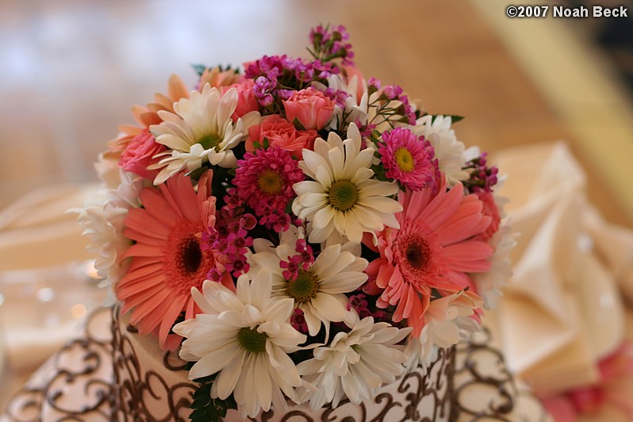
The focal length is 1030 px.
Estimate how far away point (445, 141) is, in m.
0.496
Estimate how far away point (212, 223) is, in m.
0.450
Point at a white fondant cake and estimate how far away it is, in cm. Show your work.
Location: (174, 392)
Edges: (115, 377), (450, 401)
Size in pixels = sqrt((450 - 115)^2 + (401 - 377)^2) = 336 px
Actual size: about 16.5 cm
Depth = focal length * actual size / size in pixels = 1030 * 16.5 / 336 = 50.6 cm
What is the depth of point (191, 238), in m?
0.473
